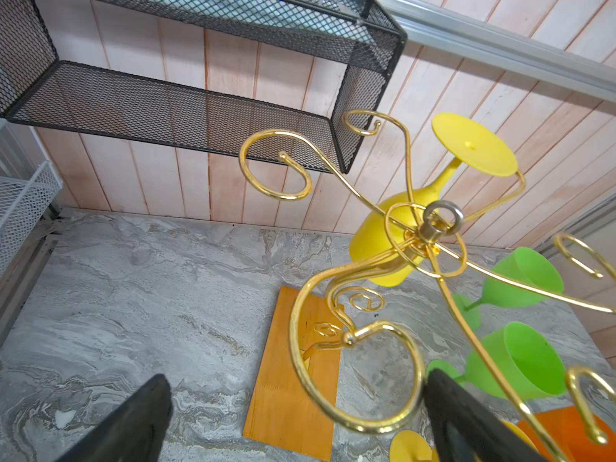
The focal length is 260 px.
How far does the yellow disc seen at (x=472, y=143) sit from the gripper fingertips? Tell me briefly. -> 0.200m, roughly.
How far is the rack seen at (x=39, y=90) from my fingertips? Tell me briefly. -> Around 0.349m to the rack seen at (x=39, y=90).
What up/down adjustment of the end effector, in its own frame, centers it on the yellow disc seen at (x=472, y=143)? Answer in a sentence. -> Move 0.059m up.
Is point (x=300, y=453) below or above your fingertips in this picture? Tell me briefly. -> Point (x=300, y=453) appears below the fingertips in the picture.
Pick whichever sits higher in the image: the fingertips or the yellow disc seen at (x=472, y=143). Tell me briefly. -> In the image, the yellow disc seen at (x=472, y=143) appears higher than the fingertips.
